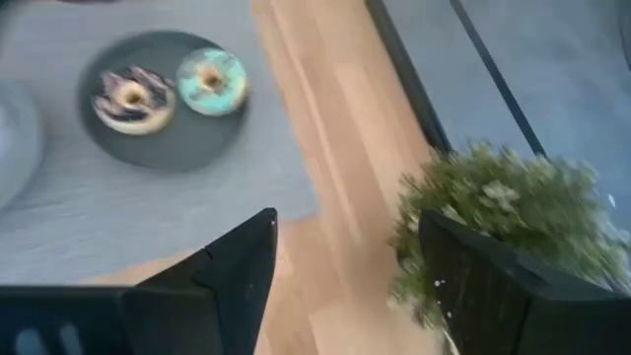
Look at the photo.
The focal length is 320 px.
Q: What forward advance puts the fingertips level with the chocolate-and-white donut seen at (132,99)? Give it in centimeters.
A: Approximately 27.8cm.
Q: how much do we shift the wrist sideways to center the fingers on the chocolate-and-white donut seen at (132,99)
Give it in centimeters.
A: Left 22.3cm.
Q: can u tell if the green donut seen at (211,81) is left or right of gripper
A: Left.
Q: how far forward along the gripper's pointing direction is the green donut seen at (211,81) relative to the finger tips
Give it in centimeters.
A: Approximately 30.8cm.
